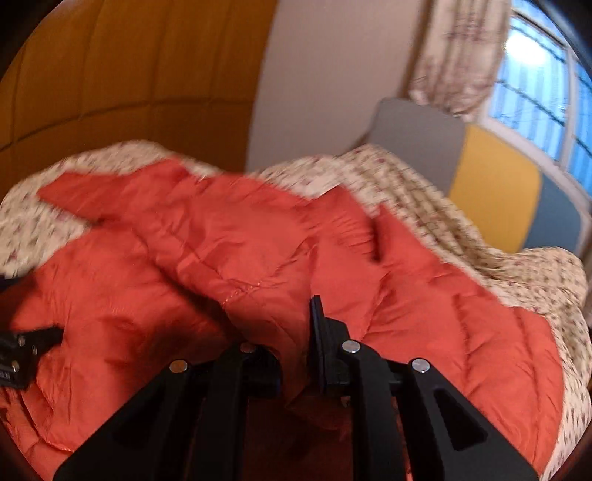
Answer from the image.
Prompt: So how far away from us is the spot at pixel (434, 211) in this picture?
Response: 689 mm

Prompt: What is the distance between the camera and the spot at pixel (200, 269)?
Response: 111 mm

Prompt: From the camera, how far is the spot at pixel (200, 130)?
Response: 1160 mm

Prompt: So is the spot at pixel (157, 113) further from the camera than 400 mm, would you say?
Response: yes

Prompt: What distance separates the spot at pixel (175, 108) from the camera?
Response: 940 mm

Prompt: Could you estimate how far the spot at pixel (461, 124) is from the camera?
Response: 635 mm

